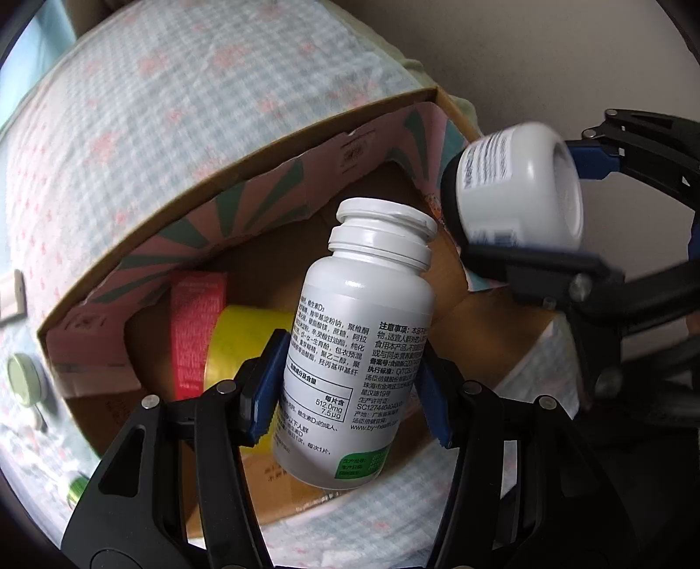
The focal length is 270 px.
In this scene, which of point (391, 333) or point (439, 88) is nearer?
point (391, 333)

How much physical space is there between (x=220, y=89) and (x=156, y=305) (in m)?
0.215

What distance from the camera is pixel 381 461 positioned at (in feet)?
0.271

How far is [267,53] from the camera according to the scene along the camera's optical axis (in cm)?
21.6

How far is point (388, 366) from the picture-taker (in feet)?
0.254

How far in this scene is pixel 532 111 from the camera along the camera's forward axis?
29.9 centimetres

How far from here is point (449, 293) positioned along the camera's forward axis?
221 millimetres

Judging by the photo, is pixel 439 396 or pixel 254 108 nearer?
pixel 439 396

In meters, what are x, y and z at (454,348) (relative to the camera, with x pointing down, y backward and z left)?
(0.055, -0.169, -0.071)

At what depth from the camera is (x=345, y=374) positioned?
0.075 meters

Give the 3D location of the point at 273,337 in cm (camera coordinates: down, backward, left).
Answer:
(2.8, -10.1, 3.1)

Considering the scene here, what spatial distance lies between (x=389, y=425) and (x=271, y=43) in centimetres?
35.6

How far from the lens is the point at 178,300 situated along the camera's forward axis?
6.00 inches

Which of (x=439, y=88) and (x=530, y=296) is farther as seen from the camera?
(x=439, y=88)

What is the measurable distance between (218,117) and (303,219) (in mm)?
137

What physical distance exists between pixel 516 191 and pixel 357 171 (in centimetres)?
14.4

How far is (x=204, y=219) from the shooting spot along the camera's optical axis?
12.8 cm

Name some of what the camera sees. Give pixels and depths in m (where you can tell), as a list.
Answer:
- round green lid (24, 379)
- white pill bottle (354, 350): 0.076 m
- red carton (194, 328): 0.153 m
- yellow tin (244, 345): 0.121 m
